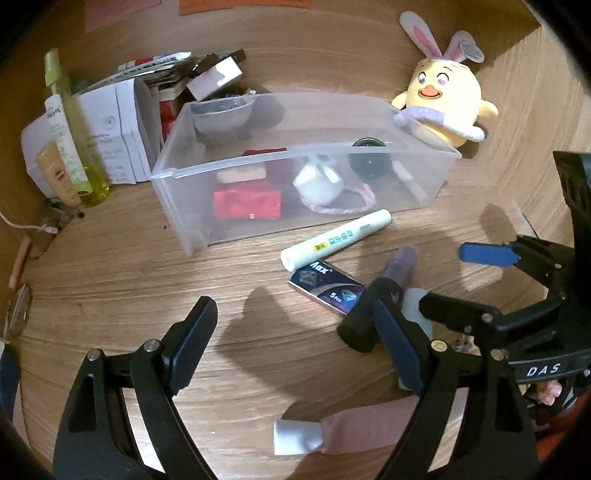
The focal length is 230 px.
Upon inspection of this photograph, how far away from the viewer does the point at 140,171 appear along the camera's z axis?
218mm

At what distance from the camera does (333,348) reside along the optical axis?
12.9cm

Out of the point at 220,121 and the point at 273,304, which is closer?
the point at 273,304

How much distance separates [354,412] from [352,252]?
12.1cm

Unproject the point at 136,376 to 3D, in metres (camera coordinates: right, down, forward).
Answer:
(-0.050, 0.044, 0.048)

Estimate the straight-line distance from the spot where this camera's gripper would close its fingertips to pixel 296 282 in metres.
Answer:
0.02

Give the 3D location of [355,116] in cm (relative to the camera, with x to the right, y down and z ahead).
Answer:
(8.4, -17.0, 27.5)

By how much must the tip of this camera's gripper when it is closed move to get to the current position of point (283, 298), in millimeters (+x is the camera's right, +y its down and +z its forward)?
(-8, 6, 20)

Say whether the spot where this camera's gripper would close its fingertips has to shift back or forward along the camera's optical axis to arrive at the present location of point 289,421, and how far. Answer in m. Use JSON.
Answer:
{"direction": "back", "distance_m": 0.043}

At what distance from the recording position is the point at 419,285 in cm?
15.9

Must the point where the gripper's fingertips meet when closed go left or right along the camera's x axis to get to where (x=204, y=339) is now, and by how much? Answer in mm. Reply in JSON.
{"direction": "left", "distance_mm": 41}

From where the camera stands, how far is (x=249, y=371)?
117 millimetres

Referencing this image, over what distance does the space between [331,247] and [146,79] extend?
25.8 cm

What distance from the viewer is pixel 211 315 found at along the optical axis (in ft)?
0.33

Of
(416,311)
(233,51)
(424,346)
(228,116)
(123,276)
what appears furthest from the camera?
(233,51)

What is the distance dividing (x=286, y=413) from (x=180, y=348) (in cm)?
7.7

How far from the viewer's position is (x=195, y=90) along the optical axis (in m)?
0.23

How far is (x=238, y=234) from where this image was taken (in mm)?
173

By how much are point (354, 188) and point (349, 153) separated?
0.04 m

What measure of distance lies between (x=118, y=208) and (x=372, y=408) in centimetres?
29.7

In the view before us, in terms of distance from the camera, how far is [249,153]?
0.26 meters

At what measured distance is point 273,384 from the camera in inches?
4.43

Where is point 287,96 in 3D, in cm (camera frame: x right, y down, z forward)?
(-1.0, -16.9, 23.3)

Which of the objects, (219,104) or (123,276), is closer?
(123,276)

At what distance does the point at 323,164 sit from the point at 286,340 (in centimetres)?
11.5

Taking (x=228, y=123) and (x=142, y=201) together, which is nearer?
(x=142, y=201)

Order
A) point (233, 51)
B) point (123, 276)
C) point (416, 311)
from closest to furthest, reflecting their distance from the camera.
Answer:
point (416, 311) < point (123, 276) < point (233, 51)
